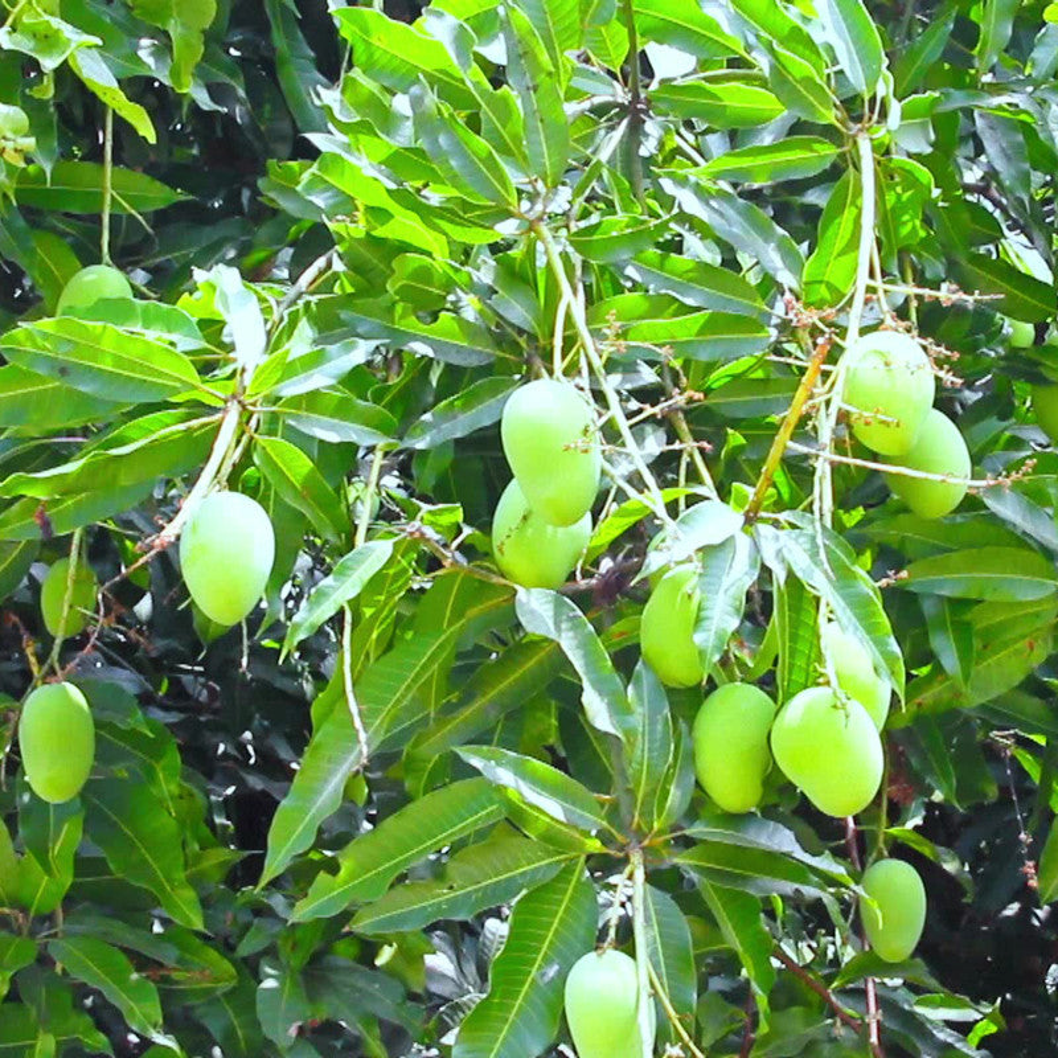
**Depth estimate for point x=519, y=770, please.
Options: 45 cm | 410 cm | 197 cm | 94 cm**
197 cm

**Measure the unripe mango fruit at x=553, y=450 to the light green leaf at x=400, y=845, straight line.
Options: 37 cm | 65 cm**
37 cm

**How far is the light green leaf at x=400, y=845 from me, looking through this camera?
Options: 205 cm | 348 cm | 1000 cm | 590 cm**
205 cm

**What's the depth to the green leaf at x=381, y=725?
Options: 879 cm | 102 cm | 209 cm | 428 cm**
209 cm

